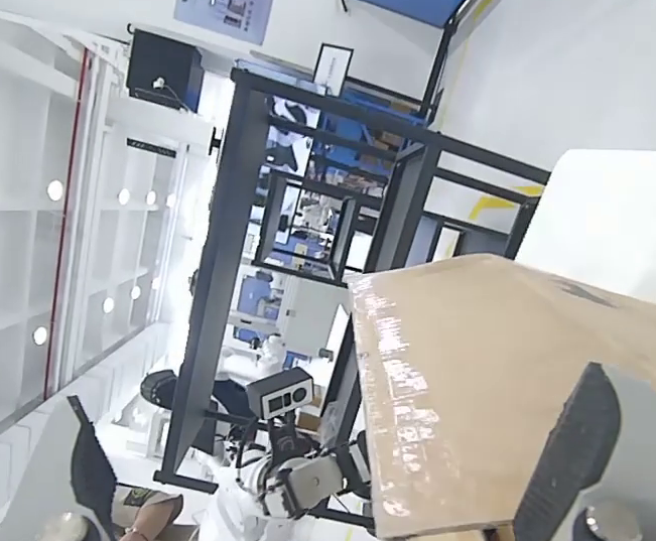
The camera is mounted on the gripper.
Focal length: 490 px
(1) Checking: how far is the tape strip at pixel (399, 421) from my camera right now?
Solution: approximately 17 centimetres
(2) Now find how far the tape strip at pixel (399, 421) is from pixel (395, 90).
Solution: approximately 368 centimetres
(3) If you measured straight from pixel (297, 34) to pixel (94, 519) with a ruler, what would you get?
Solution: approximately 387 centimetres
